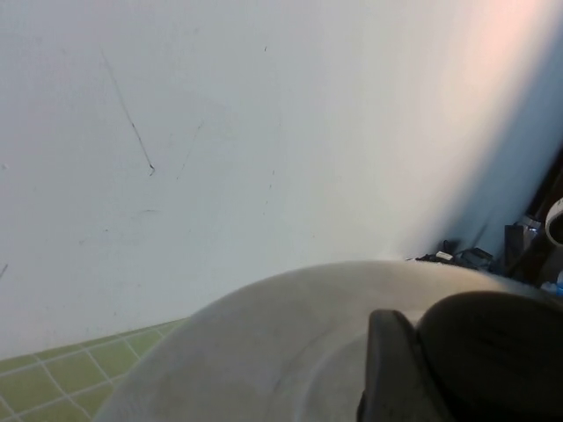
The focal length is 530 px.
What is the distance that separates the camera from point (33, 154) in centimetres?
38.1

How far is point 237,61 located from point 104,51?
13.7cm

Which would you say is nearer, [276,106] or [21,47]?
[21,47]

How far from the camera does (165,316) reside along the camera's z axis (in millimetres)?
602

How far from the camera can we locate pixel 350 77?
621 mm

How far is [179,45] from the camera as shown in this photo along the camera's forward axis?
1.395ft

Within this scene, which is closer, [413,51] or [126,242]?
[126,242]

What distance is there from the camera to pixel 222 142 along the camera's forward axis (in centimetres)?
52.4

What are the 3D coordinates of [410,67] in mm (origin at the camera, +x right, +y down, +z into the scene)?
(173, -198, 699)

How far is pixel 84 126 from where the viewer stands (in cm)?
40.1

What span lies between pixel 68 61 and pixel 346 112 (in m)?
0.366

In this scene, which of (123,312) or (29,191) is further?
(123,312)

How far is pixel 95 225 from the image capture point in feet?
1.521

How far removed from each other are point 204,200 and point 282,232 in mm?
169

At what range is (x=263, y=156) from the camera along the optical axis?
58.3 cm

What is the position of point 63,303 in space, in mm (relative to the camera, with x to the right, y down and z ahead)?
(-195, 78, 488)

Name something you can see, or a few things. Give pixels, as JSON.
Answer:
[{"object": "dome", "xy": [265, 352]}]

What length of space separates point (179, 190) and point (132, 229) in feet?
0.191
